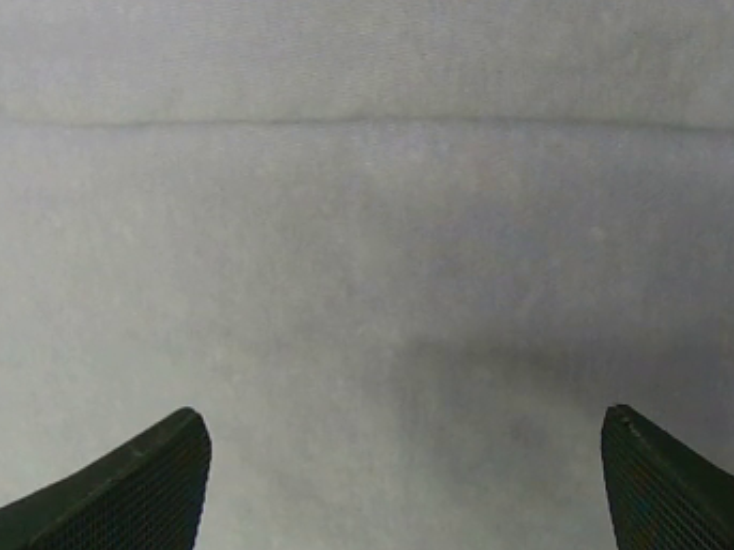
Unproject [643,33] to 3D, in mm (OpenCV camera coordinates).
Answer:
(48, -42, 143)

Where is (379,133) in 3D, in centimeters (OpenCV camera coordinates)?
(0.3, -2.8, 17.1)

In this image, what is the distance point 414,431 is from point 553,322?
42mm

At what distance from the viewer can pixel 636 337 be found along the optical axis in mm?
157

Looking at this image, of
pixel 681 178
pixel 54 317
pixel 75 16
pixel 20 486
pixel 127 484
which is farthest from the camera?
pixel 20 486

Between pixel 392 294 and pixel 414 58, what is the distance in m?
0.048

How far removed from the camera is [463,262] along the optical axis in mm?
170

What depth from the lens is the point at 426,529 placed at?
190 millimetres

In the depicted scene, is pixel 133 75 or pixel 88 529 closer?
pixel 88 529

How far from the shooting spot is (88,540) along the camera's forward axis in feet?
0.333

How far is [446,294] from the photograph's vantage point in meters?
0.173

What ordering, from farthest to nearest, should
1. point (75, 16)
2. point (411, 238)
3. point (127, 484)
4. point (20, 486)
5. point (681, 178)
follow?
point (20, 486) > point (75, 16) > point (411, 238) > point (681, 178) > point (127, 484)

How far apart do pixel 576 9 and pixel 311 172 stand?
2.52 inches

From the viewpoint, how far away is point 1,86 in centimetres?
21.1

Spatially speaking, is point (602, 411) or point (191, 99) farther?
point (191, 99)

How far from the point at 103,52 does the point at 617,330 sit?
129mm

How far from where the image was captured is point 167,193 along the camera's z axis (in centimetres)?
19.9

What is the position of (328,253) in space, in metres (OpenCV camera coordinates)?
(-0.008, -0.004, 0.184)

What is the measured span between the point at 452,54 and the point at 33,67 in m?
0.105

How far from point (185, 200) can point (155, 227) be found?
1.2cm

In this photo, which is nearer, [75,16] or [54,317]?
[75,16]

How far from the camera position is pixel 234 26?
0.179 metres

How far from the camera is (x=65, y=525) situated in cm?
9.7
